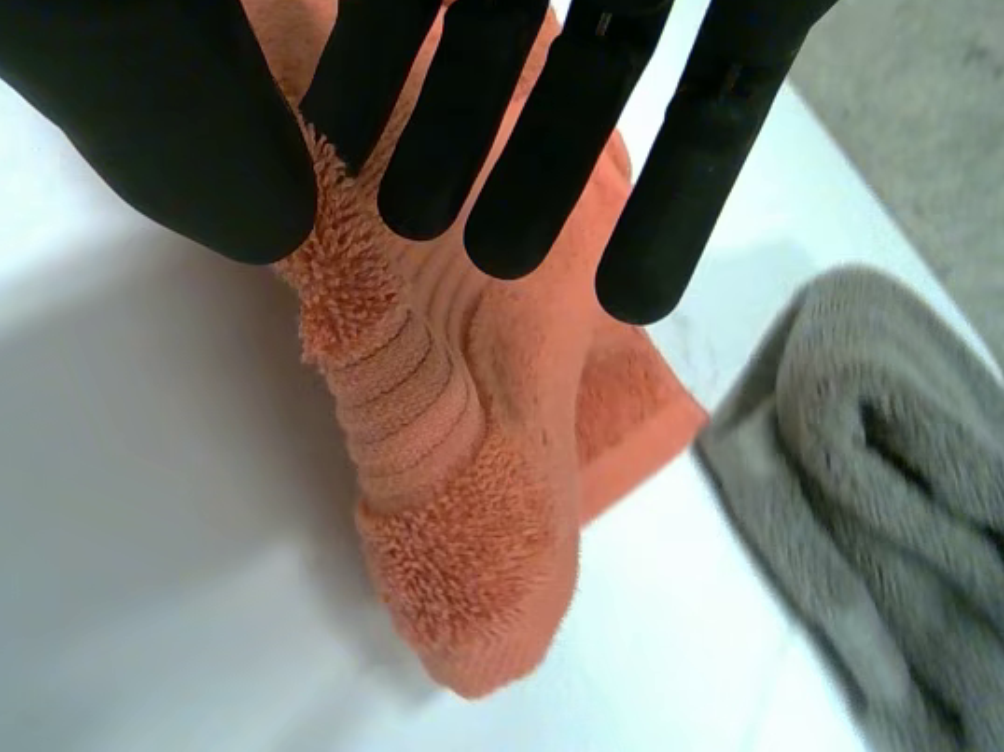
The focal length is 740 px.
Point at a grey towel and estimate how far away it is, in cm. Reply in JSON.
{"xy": [859, 448], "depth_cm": 26.8}
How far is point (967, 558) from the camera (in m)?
0.248
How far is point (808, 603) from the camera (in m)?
0.271
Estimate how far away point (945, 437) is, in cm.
25.4
